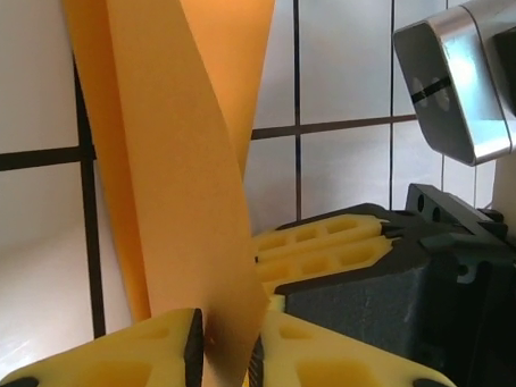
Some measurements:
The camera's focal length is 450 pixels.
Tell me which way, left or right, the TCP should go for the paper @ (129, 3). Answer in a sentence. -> Compared with the jaws, the paper @ (129, 3) is off to the left.
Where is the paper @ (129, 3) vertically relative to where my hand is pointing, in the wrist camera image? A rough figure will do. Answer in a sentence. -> In the gripper's frame, the paper @ (129, 3) sits relative to its pointing line, up or down, at 6 centimetres up.
